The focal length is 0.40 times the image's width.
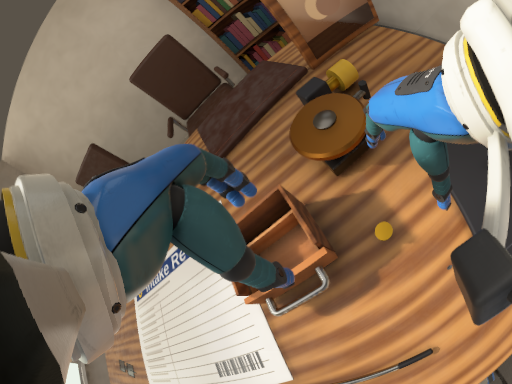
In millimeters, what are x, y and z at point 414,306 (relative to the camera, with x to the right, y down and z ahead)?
(272, 197, 233)

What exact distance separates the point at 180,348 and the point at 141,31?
290.0 cm

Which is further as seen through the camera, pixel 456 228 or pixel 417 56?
pixel 417 56

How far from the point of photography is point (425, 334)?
0.195m

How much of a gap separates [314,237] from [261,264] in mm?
213

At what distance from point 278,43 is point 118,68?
79.59 inches

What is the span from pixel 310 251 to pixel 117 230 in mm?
384

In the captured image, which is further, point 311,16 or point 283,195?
point 311,16

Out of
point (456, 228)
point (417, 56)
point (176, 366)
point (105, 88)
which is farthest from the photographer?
point (105, 88)

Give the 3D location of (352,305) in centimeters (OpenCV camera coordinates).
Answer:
(17.9, 21.0, 30.5)

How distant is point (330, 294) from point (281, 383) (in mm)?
237

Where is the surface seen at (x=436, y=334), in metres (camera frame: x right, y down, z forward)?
(0.304, 0.240, 0.181)

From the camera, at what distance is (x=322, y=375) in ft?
0.869

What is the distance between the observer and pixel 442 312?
0.193m

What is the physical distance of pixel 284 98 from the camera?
675 millimetres

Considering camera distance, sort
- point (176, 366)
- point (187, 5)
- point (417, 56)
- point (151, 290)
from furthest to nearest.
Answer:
1. point (187, 5)
2. point (151, 290)
3. point (176, 366)
4. point (417, 56)

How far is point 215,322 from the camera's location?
0.465 meters

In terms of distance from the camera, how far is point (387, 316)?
25.6cm

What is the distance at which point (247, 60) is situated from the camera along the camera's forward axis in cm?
204.1

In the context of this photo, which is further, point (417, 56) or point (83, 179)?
point (83, 179)

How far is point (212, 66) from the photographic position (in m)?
2.283

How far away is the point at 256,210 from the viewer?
1.335 feet

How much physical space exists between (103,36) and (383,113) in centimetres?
293.9
